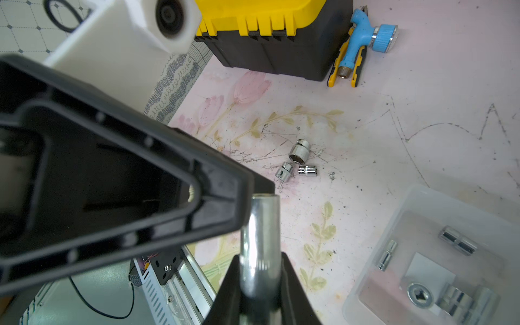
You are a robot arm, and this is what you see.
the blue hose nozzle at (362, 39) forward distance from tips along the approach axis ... 31.2 centimeters
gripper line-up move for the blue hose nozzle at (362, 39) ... 18.2 centimeters right, then 12.1 centimeters up
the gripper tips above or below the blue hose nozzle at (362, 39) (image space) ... below
